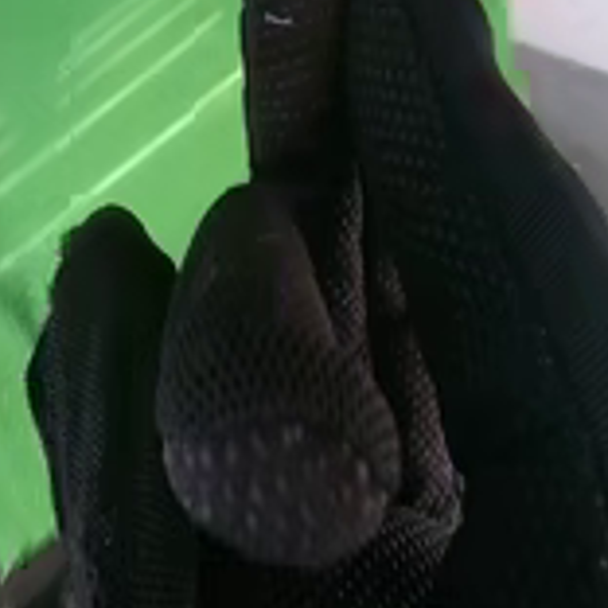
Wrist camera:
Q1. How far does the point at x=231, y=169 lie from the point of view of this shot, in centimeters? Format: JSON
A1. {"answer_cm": 118.4}

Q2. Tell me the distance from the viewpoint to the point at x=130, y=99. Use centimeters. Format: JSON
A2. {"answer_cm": 108.0}

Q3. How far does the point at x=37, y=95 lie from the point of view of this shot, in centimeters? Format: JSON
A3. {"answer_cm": 101.7}

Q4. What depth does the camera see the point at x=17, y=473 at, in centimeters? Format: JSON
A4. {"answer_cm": 125.4}

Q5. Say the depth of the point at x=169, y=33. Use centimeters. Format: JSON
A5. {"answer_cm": 106.2}

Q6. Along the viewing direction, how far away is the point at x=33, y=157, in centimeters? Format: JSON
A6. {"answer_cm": 105.3}

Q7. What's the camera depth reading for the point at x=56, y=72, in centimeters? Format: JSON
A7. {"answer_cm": 101.4}

